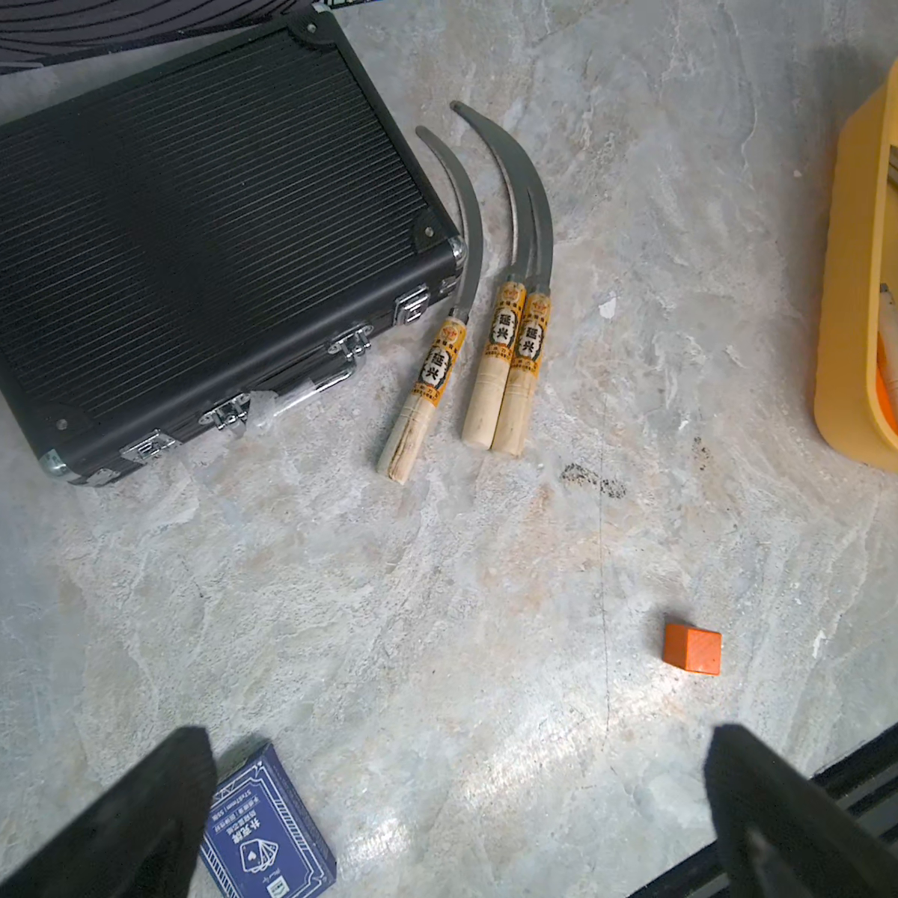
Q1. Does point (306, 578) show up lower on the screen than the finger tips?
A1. No.

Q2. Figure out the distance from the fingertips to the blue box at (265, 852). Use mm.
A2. approx 316 millimetres

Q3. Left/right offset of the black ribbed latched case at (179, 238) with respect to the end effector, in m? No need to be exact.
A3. From here, 0.18 metres to the left.

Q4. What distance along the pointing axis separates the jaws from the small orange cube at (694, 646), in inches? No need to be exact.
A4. It's 8 inches.

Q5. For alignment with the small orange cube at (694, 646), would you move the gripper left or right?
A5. For the small orange cube at (694, 646), it's right.

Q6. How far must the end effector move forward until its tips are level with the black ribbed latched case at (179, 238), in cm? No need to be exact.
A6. About 28 centimetres, forward only.

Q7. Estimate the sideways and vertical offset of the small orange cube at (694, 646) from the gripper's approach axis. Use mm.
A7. It's 177 millimetres to the right and 200 millimetres down in the gripper's frame.

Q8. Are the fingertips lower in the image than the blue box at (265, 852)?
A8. No.

